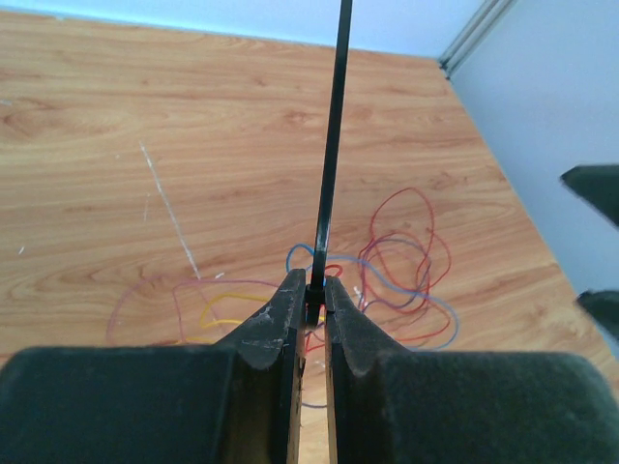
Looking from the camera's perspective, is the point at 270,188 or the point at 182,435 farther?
the point at 270,188

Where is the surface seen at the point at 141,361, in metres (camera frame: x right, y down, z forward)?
(-0.015, 0.011, 0.033)

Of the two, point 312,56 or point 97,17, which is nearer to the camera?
point 97,17

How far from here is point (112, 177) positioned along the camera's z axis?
375 mm

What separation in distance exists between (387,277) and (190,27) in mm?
439

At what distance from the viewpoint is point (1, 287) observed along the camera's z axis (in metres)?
0.297

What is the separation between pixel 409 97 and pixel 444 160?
13.3cm

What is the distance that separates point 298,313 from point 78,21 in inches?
20.31

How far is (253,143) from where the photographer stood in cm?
46.5

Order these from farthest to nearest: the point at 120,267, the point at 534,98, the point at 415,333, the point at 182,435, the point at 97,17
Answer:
the point at 534,98
the point at 97,17
the point at 415,333
the point at 120,267
the point at 182,435

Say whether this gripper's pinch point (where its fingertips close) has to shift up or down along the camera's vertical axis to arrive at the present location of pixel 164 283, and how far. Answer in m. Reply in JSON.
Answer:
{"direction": "down", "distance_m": 0.026}

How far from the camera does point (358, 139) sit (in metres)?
0.544

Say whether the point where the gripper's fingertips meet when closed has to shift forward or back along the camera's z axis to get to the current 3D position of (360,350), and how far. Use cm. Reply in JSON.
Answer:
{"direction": "back", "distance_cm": 7.3}

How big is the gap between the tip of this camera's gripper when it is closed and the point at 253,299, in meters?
0.239

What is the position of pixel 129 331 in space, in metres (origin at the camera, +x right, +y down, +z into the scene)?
(-0.159, 0.081, 0.319)

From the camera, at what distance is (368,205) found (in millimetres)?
494

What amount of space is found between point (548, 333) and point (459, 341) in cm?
16.4

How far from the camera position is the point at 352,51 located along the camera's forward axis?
2.108ft

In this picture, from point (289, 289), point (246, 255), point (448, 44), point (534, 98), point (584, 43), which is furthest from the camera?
point (448, 44)

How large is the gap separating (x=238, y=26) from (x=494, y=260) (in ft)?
1.669

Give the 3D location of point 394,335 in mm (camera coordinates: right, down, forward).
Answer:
(87, 112, 419)

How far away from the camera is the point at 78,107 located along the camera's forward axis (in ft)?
1.294

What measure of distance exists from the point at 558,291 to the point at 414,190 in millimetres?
272

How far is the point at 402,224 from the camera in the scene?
0.502 m

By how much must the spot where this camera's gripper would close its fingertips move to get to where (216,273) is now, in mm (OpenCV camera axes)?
(-97, 19, 222)

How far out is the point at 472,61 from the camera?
0.752 metres

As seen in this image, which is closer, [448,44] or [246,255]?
[246,255]
